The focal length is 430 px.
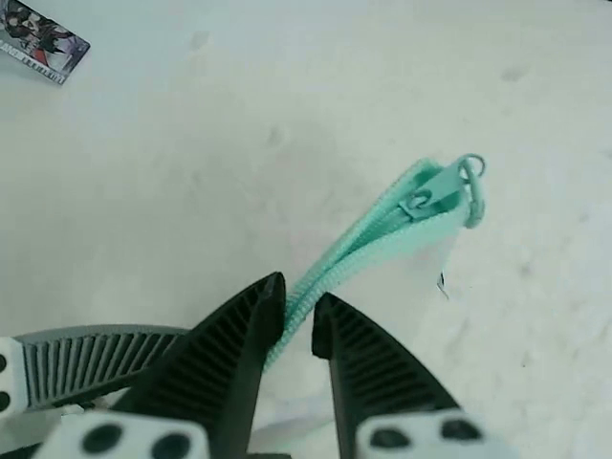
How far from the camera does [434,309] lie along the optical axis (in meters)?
0.29

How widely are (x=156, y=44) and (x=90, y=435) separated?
0.969 ft

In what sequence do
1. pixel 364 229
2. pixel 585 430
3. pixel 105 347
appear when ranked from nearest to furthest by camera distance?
pixel 105 347 < pixel 364 229 < pixel 585 430

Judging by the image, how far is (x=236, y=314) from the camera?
112 mm

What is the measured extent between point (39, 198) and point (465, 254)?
0.30m

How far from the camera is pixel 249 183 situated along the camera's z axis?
29.8cm

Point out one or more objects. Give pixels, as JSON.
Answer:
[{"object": "small printed card", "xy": [43, 43]}]

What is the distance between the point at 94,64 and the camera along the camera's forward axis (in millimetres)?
304

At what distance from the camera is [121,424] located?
7.3 cm

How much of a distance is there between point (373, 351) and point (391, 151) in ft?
0.70

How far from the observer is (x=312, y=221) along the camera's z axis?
0.964 feet

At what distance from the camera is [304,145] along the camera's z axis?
0.30 metres

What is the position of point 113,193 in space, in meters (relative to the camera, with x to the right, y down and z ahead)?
(-0.140, -0.025, 0.301)

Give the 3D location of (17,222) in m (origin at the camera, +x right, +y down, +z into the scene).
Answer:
(-0.208, -0.005, 0.303)

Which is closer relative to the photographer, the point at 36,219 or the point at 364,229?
the point at 364,229

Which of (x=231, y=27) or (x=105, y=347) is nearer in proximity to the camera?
(x=105, y=347)

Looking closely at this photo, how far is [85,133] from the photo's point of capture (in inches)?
11.93

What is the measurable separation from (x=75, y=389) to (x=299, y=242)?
192 mm
